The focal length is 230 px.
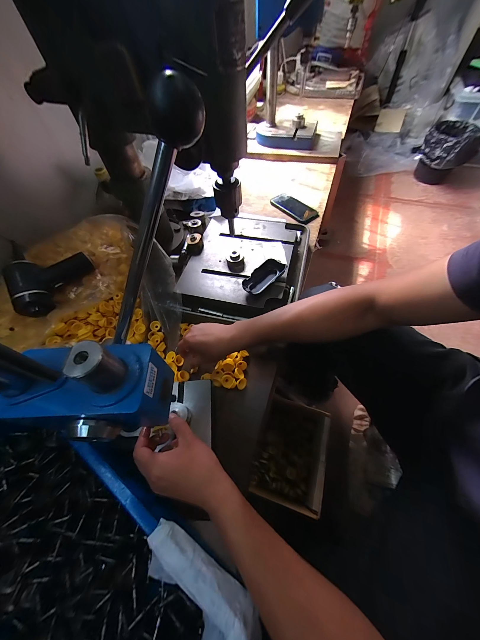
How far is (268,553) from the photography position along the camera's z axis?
24.3 cm

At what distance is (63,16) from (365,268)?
1.228 meters

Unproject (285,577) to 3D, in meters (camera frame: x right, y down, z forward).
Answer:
(0.045, 0.259, 0.228)

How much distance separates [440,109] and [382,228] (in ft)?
2.973

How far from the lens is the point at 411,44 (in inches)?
51.75

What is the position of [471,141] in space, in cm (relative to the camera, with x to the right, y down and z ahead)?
(120.1, -92.5, 117.8)

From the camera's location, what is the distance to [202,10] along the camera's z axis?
0.741 feet

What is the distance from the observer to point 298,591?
221 mm

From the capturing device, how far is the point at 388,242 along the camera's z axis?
4.111 feet

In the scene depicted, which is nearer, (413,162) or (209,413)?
(209,413)

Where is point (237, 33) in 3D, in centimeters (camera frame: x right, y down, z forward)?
(-0.2, -30.7, 24.4)

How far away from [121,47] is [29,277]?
1.287ft

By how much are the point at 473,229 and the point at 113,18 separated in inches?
66.63

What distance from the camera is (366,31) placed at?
131.1 centimetres

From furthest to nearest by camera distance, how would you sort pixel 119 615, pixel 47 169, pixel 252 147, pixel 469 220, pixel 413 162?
pixel 413 162 > pixel 469 220 > pixel 252 147 > pixel 47 169 > pixel 119 615

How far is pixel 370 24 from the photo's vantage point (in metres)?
1.246

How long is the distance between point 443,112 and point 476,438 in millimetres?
2071

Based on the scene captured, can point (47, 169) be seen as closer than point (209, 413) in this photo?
No

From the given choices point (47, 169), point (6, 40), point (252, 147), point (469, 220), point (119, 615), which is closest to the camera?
point (119, 615)

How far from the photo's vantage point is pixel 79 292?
1.588 ft

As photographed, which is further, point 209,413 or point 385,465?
point 385,465

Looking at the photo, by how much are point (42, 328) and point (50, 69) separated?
40.9cm

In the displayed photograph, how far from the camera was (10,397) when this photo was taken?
20.1 cm
